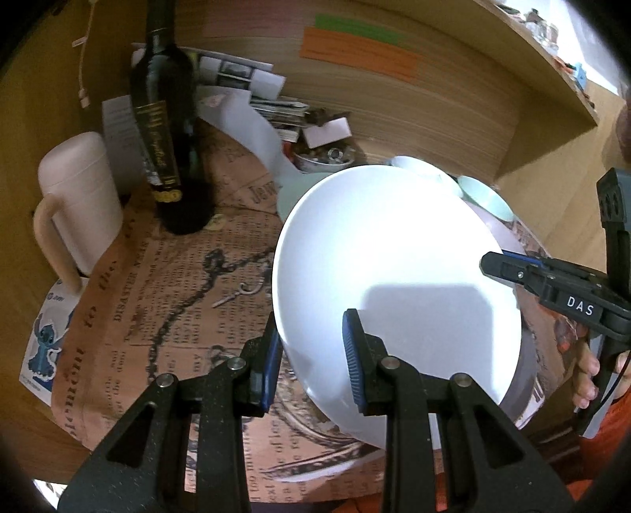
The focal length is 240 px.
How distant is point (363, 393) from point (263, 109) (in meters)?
0.31

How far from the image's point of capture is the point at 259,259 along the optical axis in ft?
0.77

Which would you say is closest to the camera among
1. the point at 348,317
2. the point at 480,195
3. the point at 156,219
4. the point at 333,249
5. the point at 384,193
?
the point at 348,317

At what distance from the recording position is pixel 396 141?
1.395 feet

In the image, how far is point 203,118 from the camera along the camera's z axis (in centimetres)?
20.5

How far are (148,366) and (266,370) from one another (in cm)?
13.7

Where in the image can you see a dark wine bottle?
(166, 118)

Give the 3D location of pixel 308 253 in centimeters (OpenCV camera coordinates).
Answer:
(-0.3, -0.1, 12.6)

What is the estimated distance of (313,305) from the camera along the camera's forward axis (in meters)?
0.12

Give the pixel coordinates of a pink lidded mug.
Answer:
(79, 205)

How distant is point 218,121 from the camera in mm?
231

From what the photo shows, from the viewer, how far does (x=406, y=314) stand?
0.14 m

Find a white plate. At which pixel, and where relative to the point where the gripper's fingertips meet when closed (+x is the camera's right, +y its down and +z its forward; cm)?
(394,276), offset (5.3, -2.0, 2.2)

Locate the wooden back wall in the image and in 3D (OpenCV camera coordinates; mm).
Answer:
(394, 99), at (148, -287, 362)

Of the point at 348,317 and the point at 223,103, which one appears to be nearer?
the point at 348,317

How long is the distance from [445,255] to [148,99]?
0.29 metres

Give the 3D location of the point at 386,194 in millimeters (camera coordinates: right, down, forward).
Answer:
(51, -42, 161)

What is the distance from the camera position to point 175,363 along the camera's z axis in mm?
145

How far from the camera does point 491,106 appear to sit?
346 millimetres

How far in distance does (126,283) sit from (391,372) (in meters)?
0.26

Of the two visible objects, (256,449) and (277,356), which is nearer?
(277,356)
